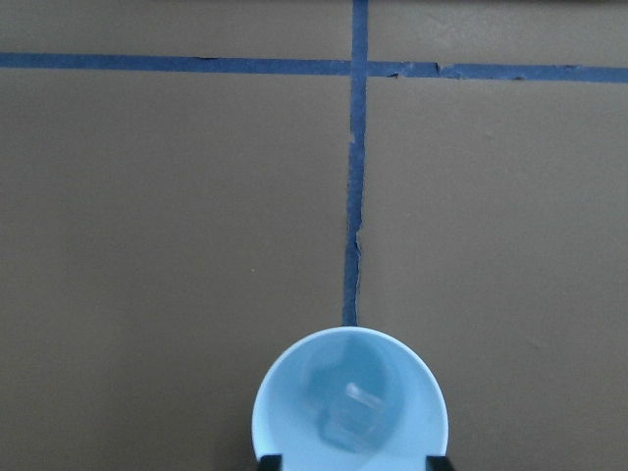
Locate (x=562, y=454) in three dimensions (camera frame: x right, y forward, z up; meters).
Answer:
(0.139, 0.254, -0.124)

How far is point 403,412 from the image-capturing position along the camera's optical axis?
0.22m

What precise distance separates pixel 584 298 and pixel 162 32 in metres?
0.30

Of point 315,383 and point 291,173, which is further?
point 291,173

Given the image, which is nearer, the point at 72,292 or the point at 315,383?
the point at 315,383

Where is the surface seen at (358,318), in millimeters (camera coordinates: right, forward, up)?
(25, 265, -49)

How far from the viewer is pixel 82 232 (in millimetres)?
274

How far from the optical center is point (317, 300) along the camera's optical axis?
26.6 cm

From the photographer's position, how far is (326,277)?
268 mm

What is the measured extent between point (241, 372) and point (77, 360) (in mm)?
98

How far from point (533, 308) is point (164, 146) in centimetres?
24.0

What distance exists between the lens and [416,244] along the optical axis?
268 mm

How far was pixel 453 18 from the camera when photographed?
28.2cm

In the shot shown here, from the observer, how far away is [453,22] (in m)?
0.28

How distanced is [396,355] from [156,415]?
150 millimetres

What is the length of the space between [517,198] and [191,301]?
203mm

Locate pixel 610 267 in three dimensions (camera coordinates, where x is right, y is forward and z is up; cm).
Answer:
(17.3, 26.4, -1.9)

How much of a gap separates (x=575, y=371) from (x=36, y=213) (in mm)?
332

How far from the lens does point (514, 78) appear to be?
0.909ft

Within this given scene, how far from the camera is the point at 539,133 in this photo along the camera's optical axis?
27.3cm

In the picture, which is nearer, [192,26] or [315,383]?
[315,383]
